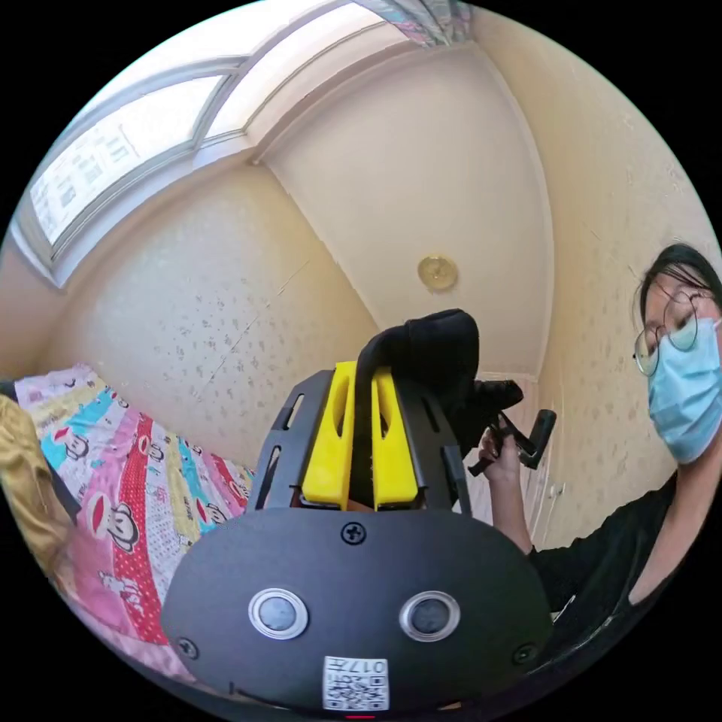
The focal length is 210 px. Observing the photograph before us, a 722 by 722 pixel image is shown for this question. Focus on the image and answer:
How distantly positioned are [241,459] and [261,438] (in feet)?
1.029

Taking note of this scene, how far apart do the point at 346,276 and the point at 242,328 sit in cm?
148.1

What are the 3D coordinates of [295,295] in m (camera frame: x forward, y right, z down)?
(2.128, -0.739, -0.784)

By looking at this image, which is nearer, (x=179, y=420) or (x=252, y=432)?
(x=179, y=420)

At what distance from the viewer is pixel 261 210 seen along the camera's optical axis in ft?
5.444

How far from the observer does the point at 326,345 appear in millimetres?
2517

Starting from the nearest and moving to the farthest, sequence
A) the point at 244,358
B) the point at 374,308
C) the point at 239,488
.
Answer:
the point at 239,488 < the point at 244,358 < the point at 374,308

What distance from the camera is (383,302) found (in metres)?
2.756

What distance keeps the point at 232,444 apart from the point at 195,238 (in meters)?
1.924

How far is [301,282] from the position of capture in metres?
2.151

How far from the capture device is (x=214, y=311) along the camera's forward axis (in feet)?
5.084

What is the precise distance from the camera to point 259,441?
1.960 metres

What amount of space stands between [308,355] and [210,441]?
1368mm

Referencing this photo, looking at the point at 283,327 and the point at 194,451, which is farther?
the point at 283,327

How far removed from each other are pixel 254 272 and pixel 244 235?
399 millimetres

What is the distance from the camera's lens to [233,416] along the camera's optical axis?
5.802ft

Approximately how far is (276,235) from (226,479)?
2294 mm

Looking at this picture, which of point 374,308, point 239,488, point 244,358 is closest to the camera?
point 239,488

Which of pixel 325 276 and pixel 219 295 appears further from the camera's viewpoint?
pixel 325 276

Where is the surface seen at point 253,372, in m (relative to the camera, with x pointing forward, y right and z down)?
(1.899, -1.068, 0.030)

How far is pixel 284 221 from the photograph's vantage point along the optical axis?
1872 mm

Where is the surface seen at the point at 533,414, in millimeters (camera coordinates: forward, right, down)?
(2456, 2434, 639)

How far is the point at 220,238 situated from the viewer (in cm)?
144.3
